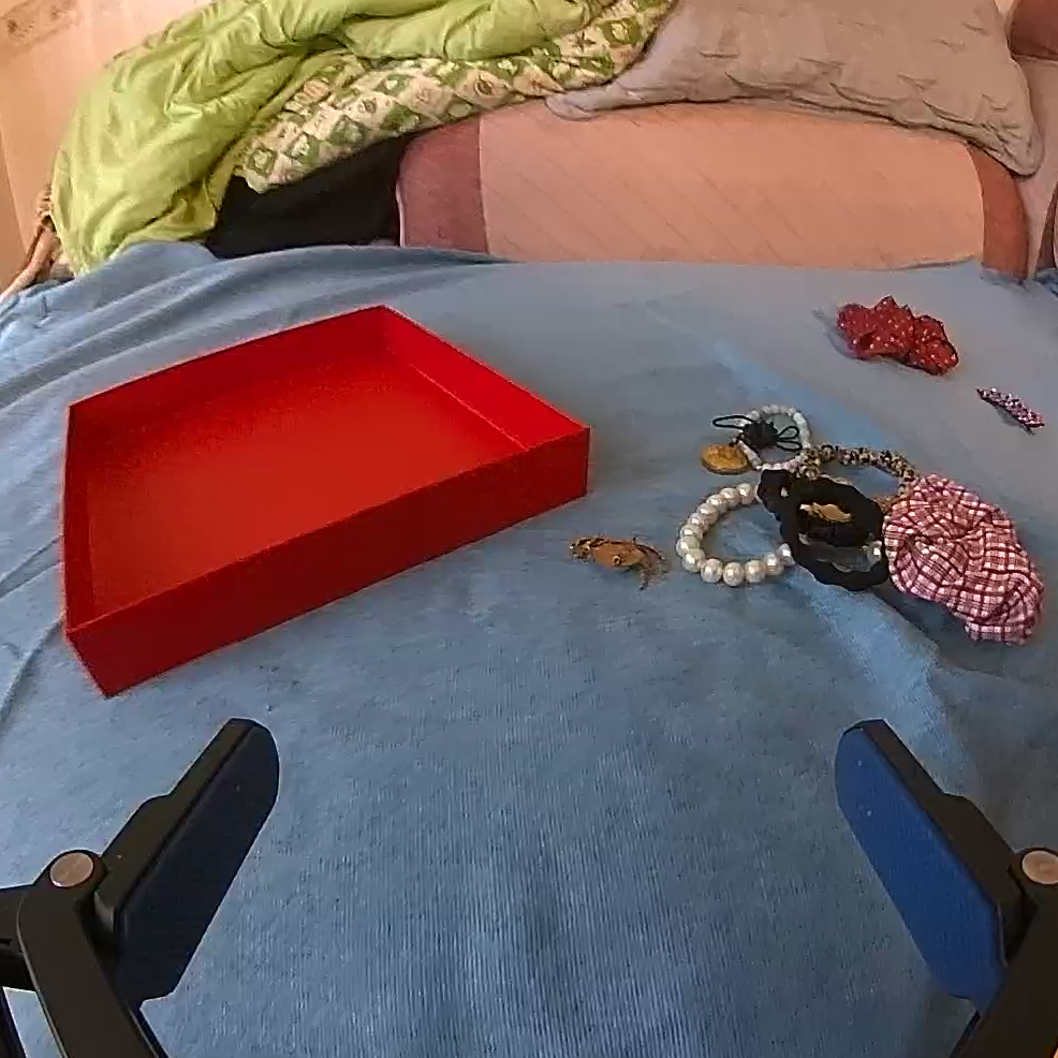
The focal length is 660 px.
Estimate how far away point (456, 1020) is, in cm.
13.5
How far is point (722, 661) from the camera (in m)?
0.226
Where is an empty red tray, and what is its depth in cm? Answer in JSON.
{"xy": [307, 472], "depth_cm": 32.7}
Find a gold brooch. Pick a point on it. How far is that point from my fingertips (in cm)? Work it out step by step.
Where the fingertips would meet: pixel (558, 706), depth ≈ 13.1 cm
Gold brooch: pixel (618, 555), depth ≈ 27.0 cm
Ahead = object depth - fingertip depth = 27.0 - 13.1 = 13.9 cm
Right of the fingertips ≈ 2.4 cm
Down from the fingertips ≈ -2.6 cm
Straight-line distance = √(ahead² + right² + down²) = √(13.9² + 2.4² + (-2.6)²) = 14.3 cm
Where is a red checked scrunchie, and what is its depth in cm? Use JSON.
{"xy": [972, 558], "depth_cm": 22.0}
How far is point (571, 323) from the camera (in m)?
0.493
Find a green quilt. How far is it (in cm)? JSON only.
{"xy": [328, 75], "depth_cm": 62.4}
